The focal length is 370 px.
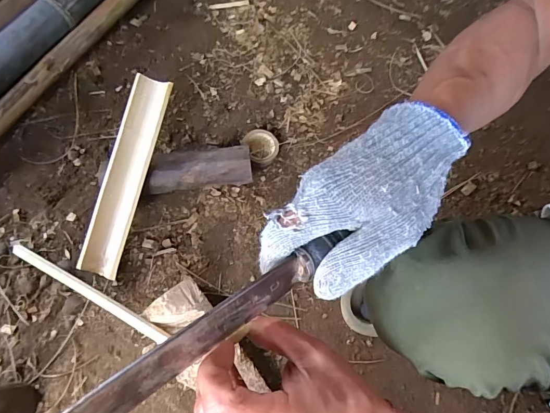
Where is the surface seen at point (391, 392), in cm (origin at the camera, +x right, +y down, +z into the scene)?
(17.9, 28.9, 57.6)

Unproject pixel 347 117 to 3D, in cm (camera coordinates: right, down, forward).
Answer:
(14.7, -18.3, 78.3)

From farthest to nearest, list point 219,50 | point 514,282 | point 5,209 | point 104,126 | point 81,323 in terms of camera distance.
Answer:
point 219,50
point 104,126
point 5,209
point 81,323
point 514,282

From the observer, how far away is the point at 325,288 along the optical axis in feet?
0.75

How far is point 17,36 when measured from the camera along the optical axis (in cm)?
65.1

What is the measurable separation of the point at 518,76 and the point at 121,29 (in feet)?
2.57

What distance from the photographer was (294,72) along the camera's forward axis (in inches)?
32.16

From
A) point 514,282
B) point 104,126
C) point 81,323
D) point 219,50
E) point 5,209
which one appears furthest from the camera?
point 219,50

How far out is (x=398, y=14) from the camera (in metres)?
0.89

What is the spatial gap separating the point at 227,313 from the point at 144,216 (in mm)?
501

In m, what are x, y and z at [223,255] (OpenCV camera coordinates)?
(-0.094, 0.088, 0.654)

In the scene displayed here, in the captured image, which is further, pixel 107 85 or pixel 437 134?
pixel 107 85

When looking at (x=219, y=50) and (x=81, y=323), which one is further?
(x=219, y=50)

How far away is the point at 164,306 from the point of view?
21.79 inches

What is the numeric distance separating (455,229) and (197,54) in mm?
712

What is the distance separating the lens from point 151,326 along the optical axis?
21.80 inches

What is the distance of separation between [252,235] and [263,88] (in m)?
0.33

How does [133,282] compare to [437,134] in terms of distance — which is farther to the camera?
[133,282]

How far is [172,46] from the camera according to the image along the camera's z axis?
811 millimetres

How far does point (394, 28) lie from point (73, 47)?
2.279ft

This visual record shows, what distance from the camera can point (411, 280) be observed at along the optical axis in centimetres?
26.3

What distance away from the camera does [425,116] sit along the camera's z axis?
0.25 metres

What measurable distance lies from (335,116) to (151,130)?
0.38m
